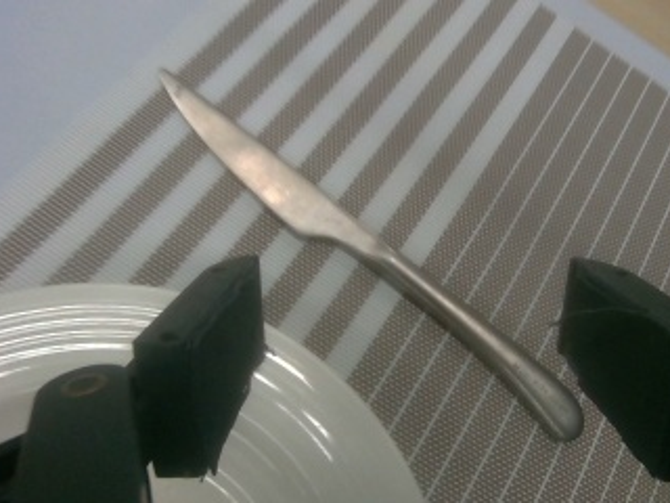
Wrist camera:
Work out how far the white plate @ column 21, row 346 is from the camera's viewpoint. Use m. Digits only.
0.148
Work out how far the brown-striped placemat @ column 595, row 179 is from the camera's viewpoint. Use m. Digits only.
0.220
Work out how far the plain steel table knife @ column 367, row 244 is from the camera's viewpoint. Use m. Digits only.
0.196
